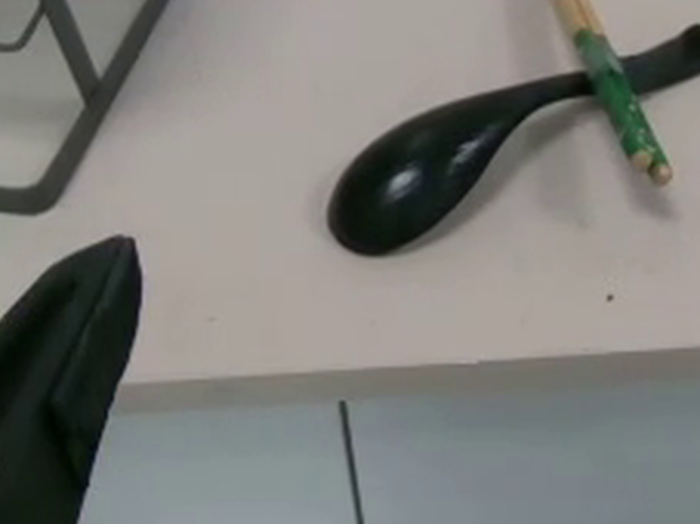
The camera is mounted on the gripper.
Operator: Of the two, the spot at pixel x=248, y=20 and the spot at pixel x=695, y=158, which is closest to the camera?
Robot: the spot at pixel x=695, y=158
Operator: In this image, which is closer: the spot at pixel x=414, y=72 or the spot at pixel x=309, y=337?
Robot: the spot at pixel x=309, y=337
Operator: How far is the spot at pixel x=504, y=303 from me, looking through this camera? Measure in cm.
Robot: 29.1cm
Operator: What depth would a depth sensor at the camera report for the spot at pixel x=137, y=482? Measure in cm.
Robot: 35.9cm
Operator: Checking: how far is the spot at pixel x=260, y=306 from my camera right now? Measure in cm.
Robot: 29.8cm
